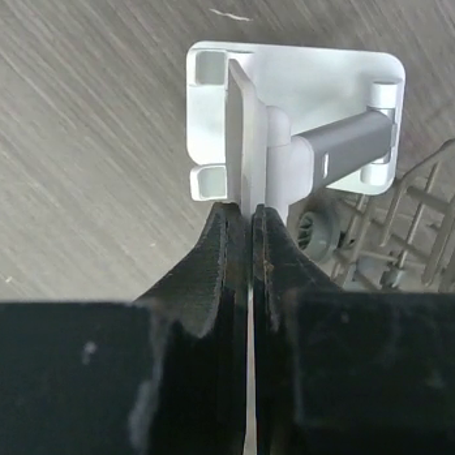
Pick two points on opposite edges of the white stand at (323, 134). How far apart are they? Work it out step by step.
Physical span ≈ 10.2 cm
Edge pixels: (187, 126), (397, 139)
Span in pixels = √((397 − 187)² + (139 − 126)²) = 210 px
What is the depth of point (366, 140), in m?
0.200
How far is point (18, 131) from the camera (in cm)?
28.1
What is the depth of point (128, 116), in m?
0.295
